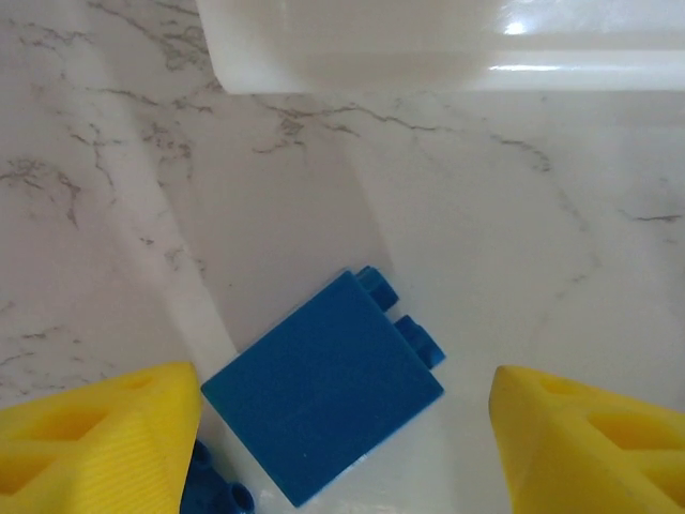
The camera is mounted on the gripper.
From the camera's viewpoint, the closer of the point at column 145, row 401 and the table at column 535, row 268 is the point at column 145, row 401.
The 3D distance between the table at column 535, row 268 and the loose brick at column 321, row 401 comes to seven centimetres.
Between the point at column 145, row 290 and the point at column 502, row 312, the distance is ten centimetres.
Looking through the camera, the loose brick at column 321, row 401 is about eight centimetres away.
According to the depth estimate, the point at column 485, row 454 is eleven centimetres from the camera.
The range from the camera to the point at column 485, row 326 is eleven centimetres.
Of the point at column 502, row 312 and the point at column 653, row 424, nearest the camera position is the point at column 653, row 424.
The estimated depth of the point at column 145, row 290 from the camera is eleven centimetres.
